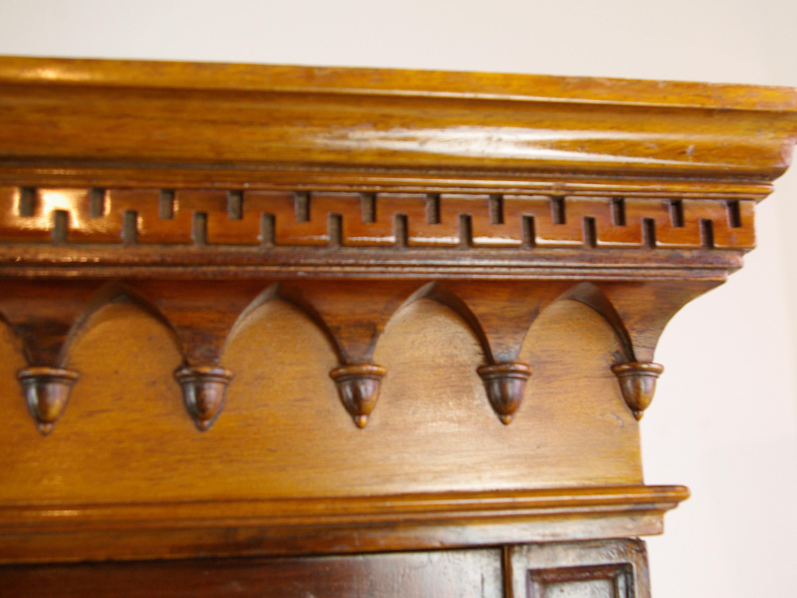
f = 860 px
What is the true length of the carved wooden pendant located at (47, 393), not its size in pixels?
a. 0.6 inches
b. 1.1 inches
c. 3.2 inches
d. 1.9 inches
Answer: b
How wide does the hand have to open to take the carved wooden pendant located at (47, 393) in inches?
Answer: 0.7 inches
